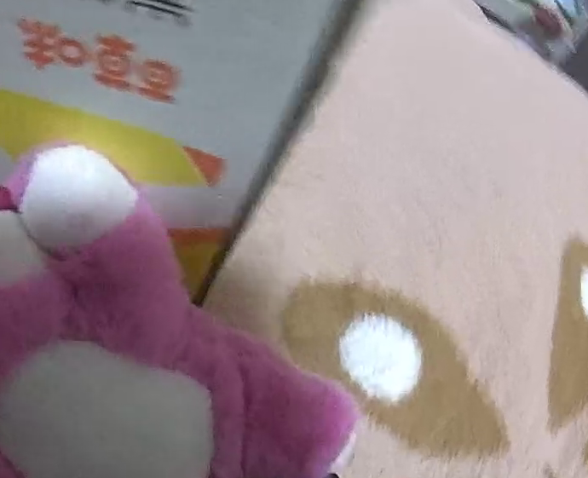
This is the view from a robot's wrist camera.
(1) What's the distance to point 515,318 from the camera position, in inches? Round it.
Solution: 7 in
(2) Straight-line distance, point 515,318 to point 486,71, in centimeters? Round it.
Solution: 16 cm
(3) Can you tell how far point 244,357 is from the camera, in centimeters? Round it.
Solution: 10 cm
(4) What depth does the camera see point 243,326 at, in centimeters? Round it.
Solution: 15 cm
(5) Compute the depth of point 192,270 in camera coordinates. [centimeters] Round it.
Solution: 11 cm
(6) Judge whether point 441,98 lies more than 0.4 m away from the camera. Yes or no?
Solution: no
